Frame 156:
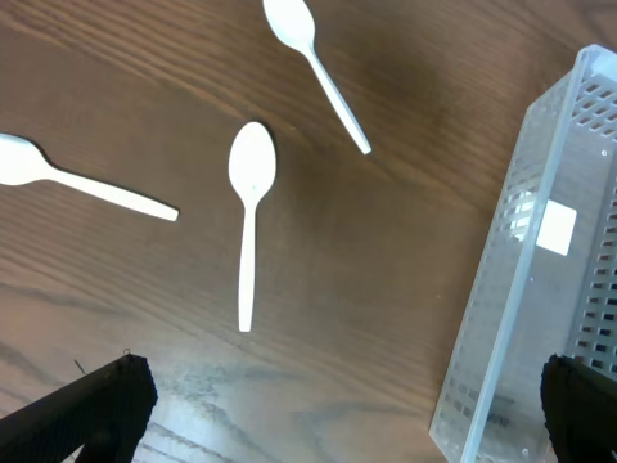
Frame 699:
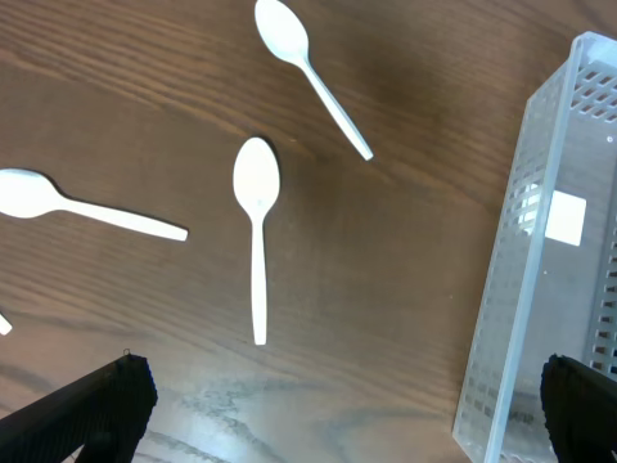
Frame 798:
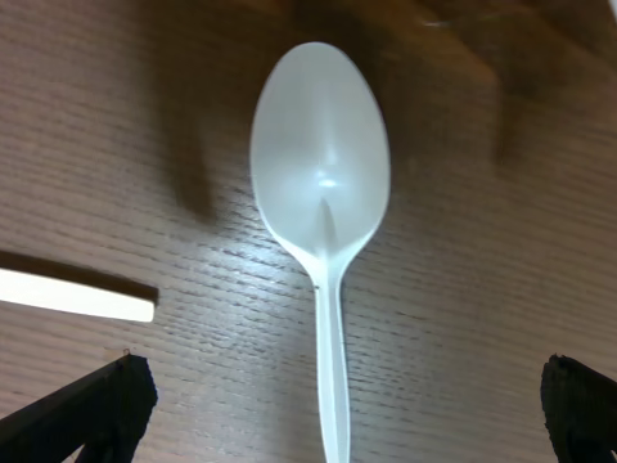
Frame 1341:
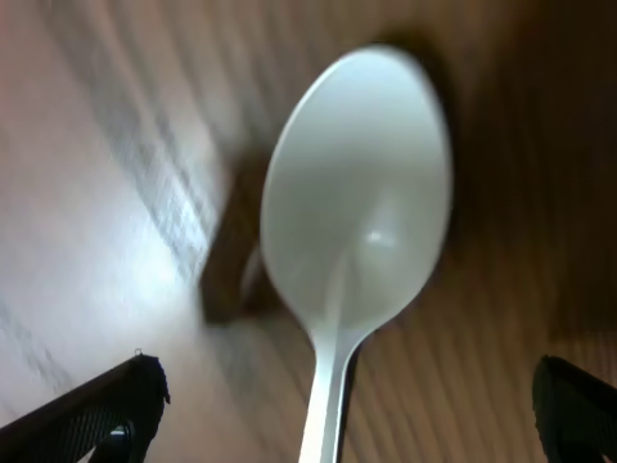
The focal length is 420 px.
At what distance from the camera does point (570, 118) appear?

8.2 cm

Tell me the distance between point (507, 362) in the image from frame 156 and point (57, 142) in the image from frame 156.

41.7 cm

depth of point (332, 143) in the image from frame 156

36.5 cm

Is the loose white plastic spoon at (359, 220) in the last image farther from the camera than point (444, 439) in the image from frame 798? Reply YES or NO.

NO

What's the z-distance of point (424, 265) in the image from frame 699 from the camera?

35.7 cm

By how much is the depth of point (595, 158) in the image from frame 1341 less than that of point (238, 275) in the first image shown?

26.1 cm

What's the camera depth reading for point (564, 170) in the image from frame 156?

37.7 cm

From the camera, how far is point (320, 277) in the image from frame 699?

35.2 cm

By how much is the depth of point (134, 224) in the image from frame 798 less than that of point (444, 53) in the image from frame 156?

25.2 cm

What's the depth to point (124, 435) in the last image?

8.6 cm

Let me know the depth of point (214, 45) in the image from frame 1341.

8.6 cm

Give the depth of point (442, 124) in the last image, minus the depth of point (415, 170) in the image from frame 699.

-28.9 cm

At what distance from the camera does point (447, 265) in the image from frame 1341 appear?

9.7 cm

